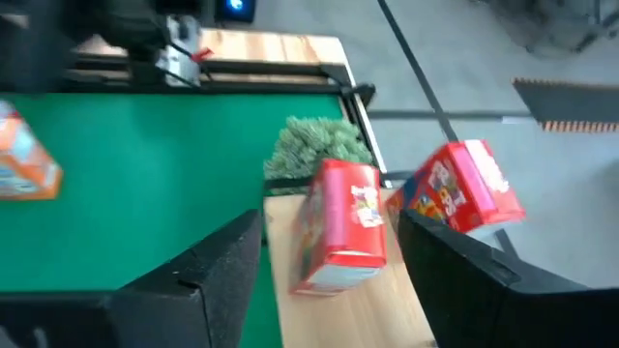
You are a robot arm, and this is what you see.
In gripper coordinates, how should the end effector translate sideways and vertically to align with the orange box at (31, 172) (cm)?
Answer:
left by 34.5 cm, down by 7.5 cm
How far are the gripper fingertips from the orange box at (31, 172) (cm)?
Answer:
~43.6 cm
